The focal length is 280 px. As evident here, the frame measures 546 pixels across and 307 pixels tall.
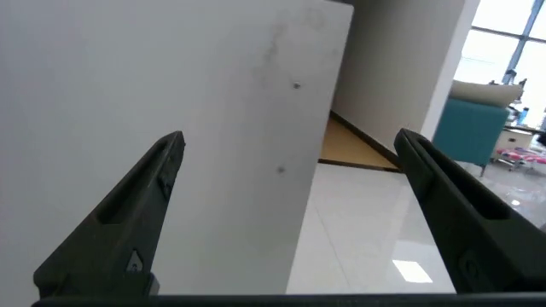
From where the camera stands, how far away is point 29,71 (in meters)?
0.280

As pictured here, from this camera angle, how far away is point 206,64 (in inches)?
13.08

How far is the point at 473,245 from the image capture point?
79mm

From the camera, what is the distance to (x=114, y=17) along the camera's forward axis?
28.9 centimetres

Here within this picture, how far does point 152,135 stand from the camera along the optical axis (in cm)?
33.5

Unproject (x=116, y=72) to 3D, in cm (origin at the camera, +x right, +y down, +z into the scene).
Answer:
(-16.9, -9.4, 30.4)

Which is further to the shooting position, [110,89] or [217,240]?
[217,240]

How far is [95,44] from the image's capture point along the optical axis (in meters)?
0.291

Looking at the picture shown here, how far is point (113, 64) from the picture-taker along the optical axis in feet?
0.986

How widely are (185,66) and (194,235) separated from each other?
0.226m

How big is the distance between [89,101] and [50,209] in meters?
0.137

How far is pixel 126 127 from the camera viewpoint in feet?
1.060

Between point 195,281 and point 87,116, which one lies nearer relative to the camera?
point 87,116

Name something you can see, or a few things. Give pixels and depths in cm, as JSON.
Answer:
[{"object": "open cabinet door", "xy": [128, 77], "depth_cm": 30.9}]

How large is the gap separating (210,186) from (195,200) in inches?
1.08

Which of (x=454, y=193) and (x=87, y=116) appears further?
(x=87, y=116)

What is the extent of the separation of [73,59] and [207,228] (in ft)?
0.841

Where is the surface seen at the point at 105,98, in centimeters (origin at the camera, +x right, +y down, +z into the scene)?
(-18.4, -6.7, 30.8)
